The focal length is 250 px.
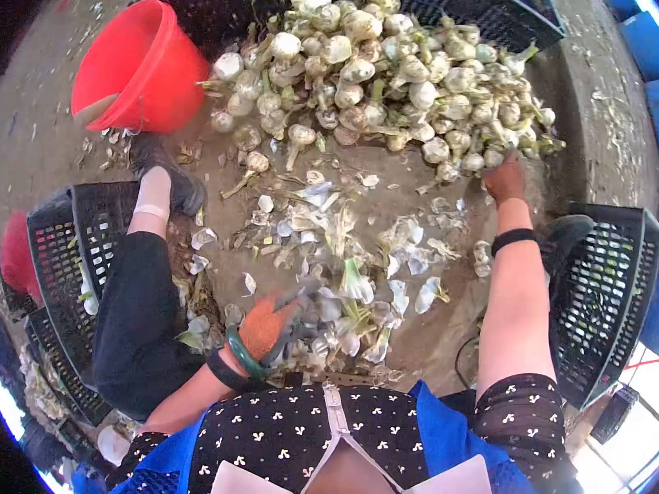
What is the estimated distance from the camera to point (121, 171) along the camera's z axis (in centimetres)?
46.3

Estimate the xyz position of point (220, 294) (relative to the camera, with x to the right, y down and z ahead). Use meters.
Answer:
(-0.238, 0.105, 0.512)

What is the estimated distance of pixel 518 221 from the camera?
305mm

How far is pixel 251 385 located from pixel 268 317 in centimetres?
10.2

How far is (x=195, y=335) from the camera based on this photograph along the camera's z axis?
20.07 inches

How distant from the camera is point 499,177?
1.137ft

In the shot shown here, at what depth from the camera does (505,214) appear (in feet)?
1.054

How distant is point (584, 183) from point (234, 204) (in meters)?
0.845

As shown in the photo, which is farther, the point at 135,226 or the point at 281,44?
the point at 135,226

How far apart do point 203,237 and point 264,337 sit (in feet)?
1.035

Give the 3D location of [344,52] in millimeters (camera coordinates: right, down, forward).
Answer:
(15, -262, 267)

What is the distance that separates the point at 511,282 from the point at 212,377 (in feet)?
1.243

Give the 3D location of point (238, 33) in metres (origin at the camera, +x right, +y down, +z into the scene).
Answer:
(-0.213, -0.467, 0.382)

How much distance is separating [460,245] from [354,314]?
26.9 cm

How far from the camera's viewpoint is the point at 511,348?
207 mm

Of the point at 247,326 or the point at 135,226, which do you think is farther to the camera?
the point at 135,226

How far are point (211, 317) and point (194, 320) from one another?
1.64 inches

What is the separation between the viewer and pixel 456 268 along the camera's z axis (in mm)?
507

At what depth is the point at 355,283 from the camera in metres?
0.468

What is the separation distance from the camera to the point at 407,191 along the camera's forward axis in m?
0.469
